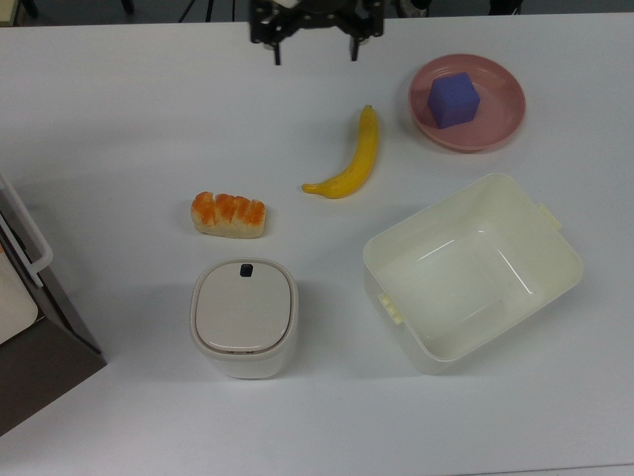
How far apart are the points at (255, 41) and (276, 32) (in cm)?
2.5
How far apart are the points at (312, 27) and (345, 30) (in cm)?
3.6
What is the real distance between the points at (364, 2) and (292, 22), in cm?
7.9
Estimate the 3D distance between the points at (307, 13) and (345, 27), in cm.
4.9
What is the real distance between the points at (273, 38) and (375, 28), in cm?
11.5
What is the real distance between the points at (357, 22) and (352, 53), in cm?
3.7
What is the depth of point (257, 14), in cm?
61.8
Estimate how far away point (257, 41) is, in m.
0.654
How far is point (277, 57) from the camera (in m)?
0.689
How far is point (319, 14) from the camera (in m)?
0.629
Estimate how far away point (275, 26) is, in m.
0.666
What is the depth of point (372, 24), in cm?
65.3
